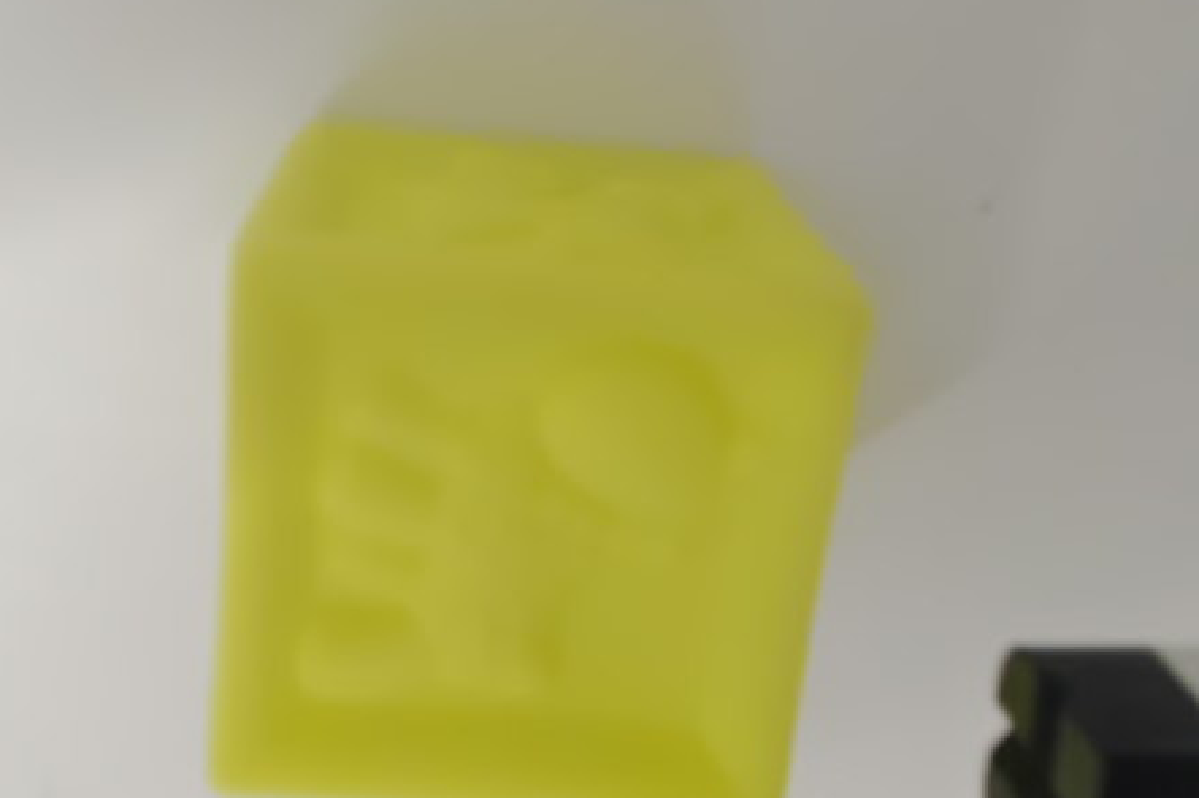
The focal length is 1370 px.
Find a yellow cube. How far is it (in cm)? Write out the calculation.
Pixel: (545, 377)
Edge pixels: (230, 452), (835, 498)
Size in the image = √((835 - 230)² + (498 - 452)²) = 607 px
Real size ≈ 5.1 cm
Depth = focal length · real size / size in the image = 1370 · 5.1 / 607 = 11.5 cm
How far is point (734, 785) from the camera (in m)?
0.125
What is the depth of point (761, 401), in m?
0.115
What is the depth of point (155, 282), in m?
0.166
